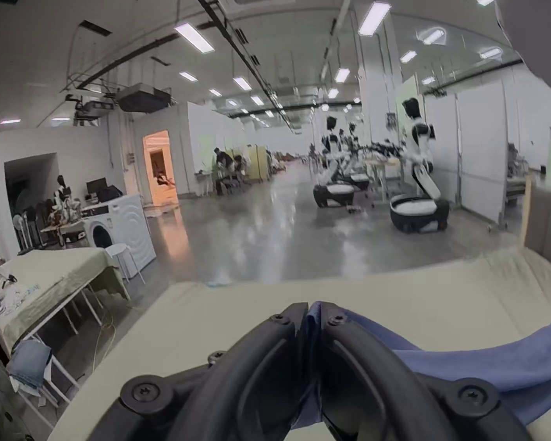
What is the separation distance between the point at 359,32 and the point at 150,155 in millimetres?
7375

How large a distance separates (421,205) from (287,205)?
2.710m

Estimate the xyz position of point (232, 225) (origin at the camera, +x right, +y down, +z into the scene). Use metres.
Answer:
(-0.732, 0.094, 3.712)

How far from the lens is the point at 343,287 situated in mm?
877

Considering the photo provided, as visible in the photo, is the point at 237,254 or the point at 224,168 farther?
the point at 224,168

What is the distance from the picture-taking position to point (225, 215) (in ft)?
14.395

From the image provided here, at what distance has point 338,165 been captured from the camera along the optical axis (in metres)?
3.716

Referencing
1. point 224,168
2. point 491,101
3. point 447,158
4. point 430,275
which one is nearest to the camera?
point 430,275

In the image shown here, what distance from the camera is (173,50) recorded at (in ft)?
18.093

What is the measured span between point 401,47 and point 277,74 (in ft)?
15.913

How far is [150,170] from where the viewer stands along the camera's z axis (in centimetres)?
698.6

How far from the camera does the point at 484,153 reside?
1871mm

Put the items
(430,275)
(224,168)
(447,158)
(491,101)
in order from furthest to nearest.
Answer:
(224,168), (447,158), (491,101), (430,275)

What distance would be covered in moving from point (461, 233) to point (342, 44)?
6625 mm

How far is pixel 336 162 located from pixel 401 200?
5.024ft

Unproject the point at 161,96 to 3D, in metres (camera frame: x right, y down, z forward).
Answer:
(-3.658, -3.671, 5.633)

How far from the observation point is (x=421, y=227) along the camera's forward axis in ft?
7.047

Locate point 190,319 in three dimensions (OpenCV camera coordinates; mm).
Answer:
(-355, 399, 817)

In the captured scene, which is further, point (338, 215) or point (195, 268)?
point (338, 215)

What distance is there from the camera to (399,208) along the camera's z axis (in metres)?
2.300

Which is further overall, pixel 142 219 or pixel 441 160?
pixel 441 160

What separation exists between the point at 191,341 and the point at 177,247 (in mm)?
2603

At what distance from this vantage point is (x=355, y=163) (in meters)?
5.044
